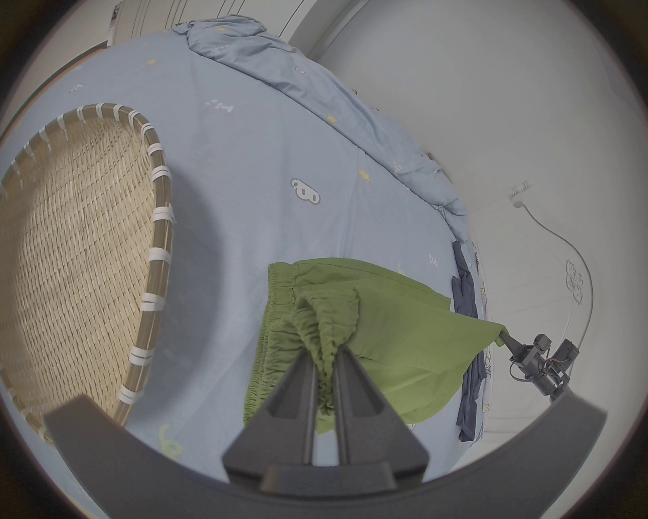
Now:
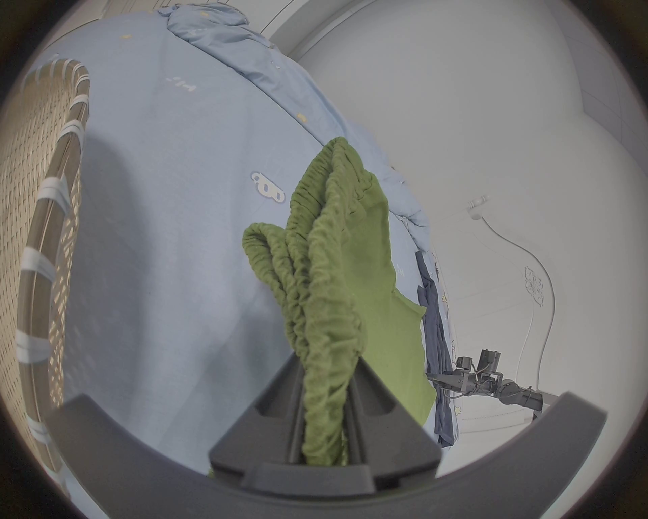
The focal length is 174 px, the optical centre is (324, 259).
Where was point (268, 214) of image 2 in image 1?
[305, 214]
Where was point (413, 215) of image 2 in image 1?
[450, 203]
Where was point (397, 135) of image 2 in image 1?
[432, 120]
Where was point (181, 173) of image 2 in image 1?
[236, 186]
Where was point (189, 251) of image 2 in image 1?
[249, 245]
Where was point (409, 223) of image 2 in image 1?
[446, 212]
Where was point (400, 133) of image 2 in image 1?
[435, 118]
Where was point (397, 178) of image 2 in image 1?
[430, 167]
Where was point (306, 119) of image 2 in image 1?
[336, 120]
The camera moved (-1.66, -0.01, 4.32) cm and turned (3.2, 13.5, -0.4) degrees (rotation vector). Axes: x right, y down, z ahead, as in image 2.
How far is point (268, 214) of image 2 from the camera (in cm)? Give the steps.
Match in image 1: (305, 214)
Lens distortion: small
With the camera's turn undone = (305, 214) rotated by (-3.2, -13.5, 0.4) degrees = (262, 222)
Shift in y = 222 - 214 = 8 px, too small to triangulate
Depth by eye: about 19.0 cm
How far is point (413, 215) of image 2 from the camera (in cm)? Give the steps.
Match in image 1: (450, 203)
Lens distortion: too large to triangulate
Depth by eye: about 74.4 cm
